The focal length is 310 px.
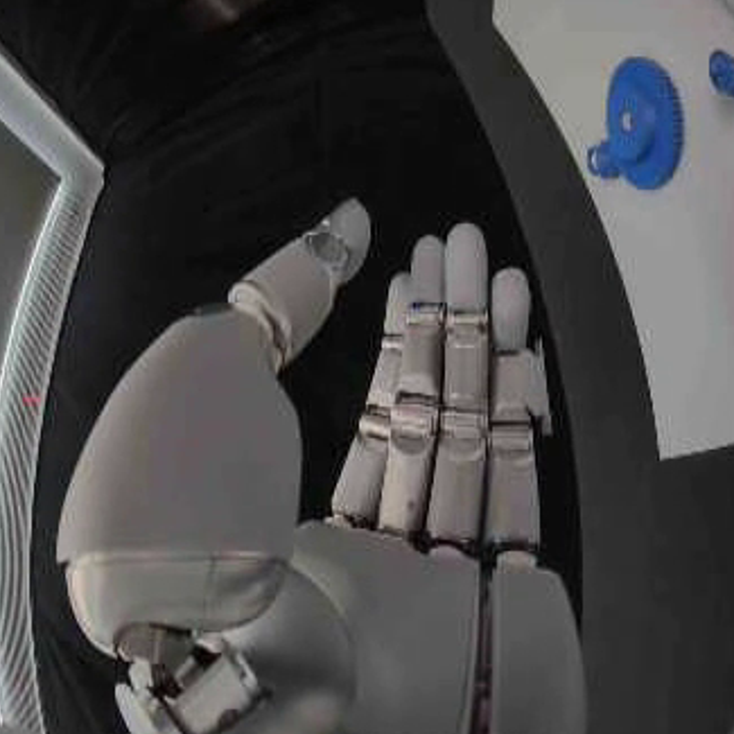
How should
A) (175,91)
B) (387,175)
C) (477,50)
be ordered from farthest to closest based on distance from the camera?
(175,91) > (387,175) > (477,50)

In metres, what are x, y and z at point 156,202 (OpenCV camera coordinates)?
(-0.847, -0.547, 0.997)

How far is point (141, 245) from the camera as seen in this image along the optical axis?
3.145ft

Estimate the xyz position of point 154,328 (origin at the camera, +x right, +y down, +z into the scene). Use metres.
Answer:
(-0.679, -0.096, 0.835)

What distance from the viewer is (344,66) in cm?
92.1

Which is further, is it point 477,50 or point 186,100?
point 186,100

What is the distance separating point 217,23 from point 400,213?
1146 millimetres

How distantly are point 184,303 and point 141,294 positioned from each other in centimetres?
25.3

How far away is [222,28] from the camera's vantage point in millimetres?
928

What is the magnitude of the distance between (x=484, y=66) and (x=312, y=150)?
680mm

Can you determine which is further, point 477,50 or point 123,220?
point 123,220

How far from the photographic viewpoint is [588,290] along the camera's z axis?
22.0 cm

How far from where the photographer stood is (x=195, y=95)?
1.12 meters

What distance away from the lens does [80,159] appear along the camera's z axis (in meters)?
1.04

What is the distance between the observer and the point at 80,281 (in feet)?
3.41

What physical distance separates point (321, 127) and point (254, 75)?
1.799 ft

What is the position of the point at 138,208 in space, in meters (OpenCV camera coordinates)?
(-0.977, -0.556, 1.027)

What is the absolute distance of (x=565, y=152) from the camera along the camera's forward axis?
0.20 metres

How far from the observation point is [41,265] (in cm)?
88.8

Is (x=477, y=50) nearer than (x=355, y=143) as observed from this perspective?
Yes

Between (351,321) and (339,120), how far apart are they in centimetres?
56.5

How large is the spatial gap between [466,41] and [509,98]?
0.14m

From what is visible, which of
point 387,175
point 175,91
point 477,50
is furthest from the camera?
point 175,91
